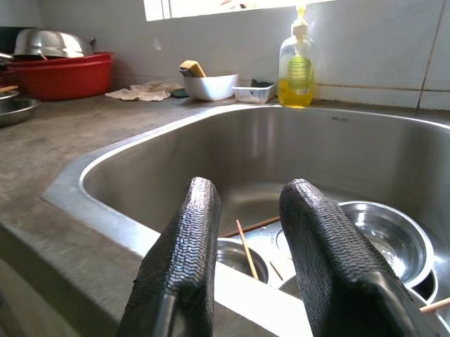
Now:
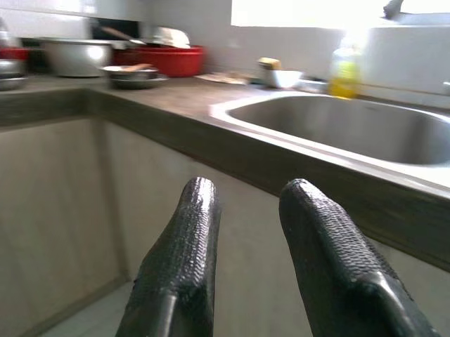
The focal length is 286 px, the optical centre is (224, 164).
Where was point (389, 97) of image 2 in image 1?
[362, 99]
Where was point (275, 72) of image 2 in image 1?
[202, 80]
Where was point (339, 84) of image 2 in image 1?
[290, 88]
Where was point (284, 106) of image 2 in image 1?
[216, 129]
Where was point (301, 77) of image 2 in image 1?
[238, 83]
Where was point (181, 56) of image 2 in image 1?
[79, 69]
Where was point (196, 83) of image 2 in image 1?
[96, 106]
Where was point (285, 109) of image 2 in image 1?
[219, 132]
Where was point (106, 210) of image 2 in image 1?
out of view
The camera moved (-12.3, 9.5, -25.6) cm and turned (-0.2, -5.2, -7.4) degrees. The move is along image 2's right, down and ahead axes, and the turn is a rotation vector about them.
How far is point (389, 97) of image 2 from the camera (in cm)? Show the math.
Same point in image 1: (362, 99)
Lens distortion: small
Corrected for the turn = (362, 99) rotated by (0.2, 5.2, 7.4) degrees = (403, 116)
Parallax in y = 116 - 97 = 19 px
Pixels from centre = 116 - 164 = -48 px
Depth = (focal length · move down - pixels from centre · move ahead) / parallax = (286 · 9.5 - (-48) · (-25.6)) / 19 = (2717 - 1228.8) / 19 = 1488.2 / 19 = 78.3 cm
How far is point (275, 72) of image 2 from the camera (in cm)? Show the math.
Same point in image 1: (202, 80)
Lens distortion: small
Corrected for the turn = (202, 80) rotated by (0.2, 5.2, 7.4) degrees = (239, 79)
Parallax in x = 239 - 275 = -36 px
Pixels from centre = 239 - 224 = 15 px
Depth = (focal length · move right - pixels from centre · move ahead) / parallax = (286 · (-12.3) - 15 · (-25.6)) / (-36) = (-3517.8 - (-384)) / (-36) = -3133.8 / (-36) = 87.1 cm
